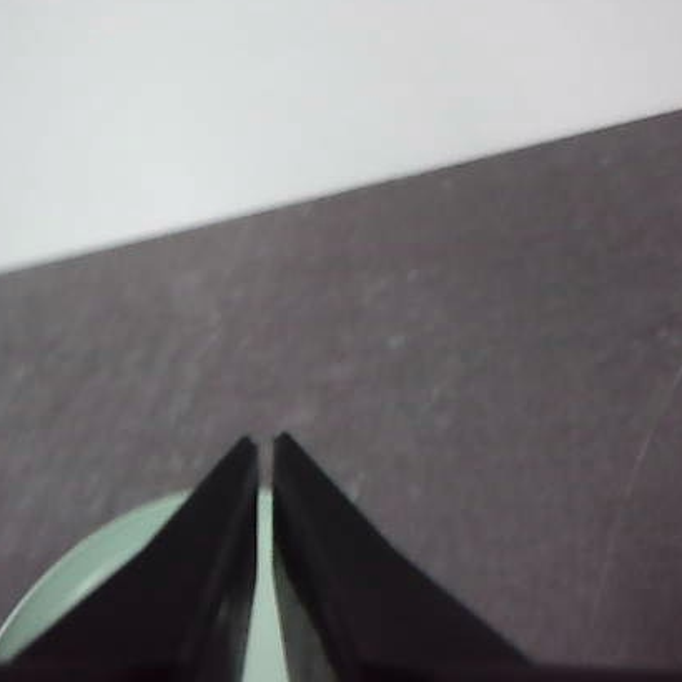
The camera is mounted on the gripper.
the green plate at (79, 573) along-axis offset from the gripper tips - 8.7 inches
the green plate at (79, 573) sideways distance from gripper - 3.9 inches left
